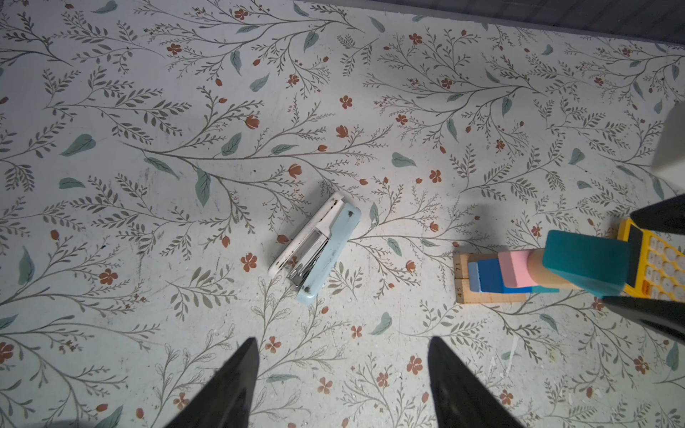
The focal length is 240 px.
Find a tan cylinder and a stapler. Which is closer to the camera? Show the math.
Tan cylinder: at (546, 278), depth ≈ 19.3 cm
Stapler: at (312, 251), depth ≈ 23.2 cm
Depths: 19.3 < 23.2
Closer to the camera: tan cylinder
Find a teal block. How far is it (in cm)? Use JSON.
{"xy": [590, 260], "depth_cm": 16.4}
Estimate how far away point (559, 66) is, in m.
0.37
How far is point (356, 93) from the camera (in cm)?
30.9
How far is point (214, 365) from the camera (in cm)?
22.4
